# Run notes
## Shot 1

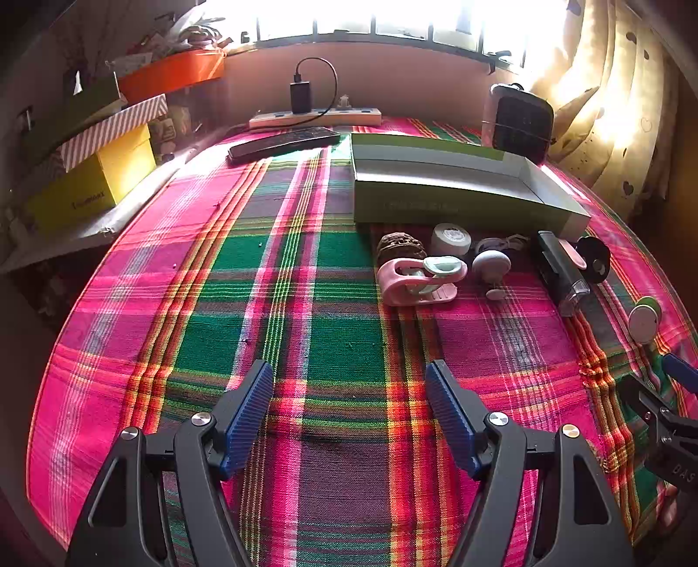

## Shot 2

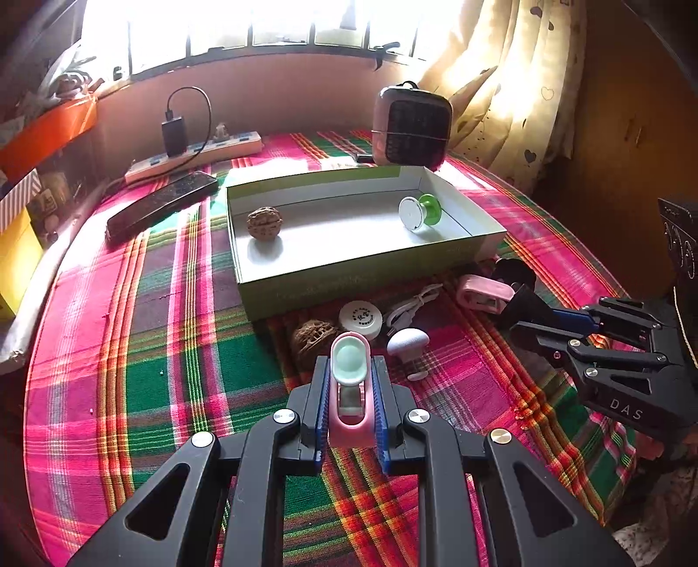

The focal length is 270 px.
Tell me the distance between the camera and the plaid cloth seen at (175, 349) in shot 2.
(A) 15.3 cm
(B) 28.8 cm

A

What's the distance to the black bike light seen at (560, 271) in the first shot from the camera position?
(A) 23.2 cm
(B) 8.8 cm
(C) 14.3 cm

C

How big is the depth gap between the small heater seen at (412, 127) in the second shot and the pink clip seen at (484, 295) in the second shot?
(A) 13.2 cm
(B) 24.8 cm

A

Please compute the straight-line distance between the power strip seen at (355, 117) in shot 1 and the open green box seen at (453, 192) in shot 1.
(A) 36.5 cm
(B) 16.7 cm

A

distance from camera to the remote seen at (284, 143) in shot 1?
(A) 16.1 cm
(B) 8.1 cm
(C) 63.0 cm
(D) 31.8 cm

D

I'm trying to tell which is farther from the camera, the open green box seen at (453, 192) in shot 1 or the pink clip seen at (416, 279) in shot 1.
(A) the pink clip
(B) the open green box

B

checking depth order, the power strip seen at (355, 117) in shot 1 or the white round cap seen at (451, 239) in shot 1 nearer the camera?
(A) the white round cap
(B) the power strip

A

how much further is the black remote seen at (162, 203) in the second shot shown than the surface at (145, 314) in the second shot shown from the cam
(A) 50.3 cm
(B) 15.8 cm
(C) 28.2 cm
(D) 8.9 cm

D

